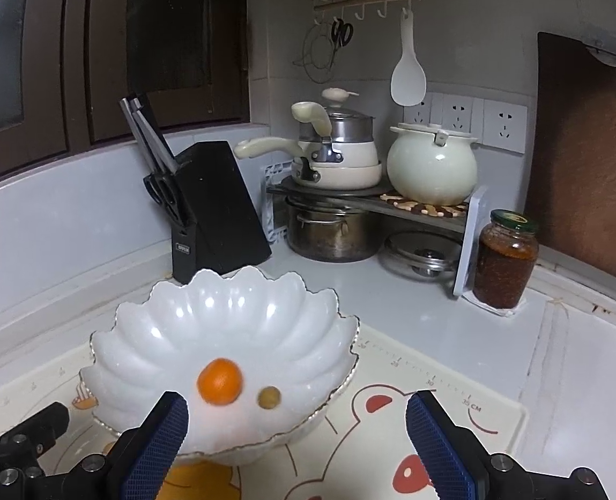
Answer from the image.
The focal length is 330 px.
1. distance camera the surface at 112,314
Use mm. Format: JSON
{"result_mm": 458}
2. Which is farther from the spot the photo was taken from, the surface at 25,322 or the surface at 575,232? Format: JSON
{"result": "surface at 575,232"}
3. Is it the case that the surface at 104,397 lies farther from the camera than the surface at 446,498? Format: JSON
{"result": true}
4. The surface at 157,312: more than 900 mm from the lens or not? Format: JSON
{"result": false}
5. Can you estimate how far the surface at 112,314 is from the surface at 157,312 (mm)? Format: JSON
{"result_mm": 147}
